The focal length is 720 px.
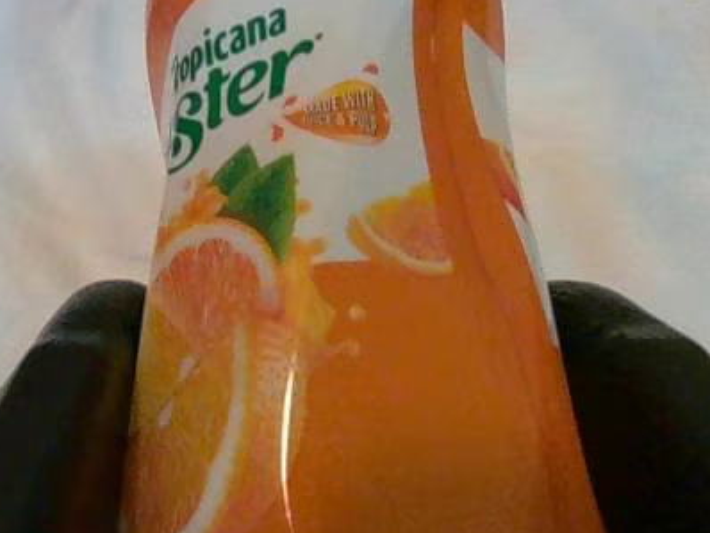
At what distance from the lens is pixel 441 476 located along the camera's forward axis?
0.203 feet

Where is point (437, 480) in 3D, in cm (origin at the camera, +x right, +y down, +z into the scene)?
(0.7, 1.8, 6.2)

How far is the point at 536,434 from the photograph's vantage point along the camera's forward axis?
67 millimetres

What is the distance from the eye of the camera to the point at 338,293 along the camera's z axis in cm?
6.7

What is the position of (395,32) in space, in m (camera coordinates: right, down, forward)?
(0.004, -0.025, 0.079)

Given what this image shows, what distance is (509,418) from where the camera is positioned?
0.066m

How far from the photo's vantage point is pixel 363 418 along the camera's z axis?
2.47 inches

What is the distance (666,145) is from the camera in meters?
0.147

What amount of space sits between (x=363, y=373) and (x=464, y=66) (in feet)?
0.127

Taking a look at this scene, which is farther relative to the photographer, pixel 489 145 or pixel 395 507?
pixel 489 145

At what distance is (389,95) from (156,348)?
36 mm

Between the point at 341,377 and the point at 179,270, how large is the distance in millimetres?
22

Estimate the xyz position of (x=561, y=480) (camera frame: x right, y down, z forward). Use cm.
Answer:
(1.8, 1.9, 6.7)

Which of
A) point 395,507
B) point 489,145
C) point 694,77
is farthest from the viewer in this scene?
point 694,77

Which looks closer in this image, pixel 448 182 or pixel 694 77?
pixel 448 182

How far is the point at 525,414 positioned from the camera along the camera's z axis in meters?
0.067

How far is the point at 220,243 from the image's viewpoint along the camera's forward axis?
7.2 centimetres

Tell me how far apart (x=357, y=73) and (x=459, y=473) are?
41mm

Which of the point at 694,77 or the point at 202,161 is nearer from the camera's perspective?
the point at 202,161

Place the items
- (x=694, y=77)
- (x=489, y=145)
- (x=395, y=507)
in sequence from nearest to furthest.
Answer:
(x=395, y=507) < (x=489, y=145) < (x=694, y=77)

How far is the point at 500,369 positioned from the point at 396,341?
10 millimetres

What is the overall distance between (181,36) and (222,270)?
0.034m

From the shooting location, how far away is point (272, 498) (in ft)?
0.199
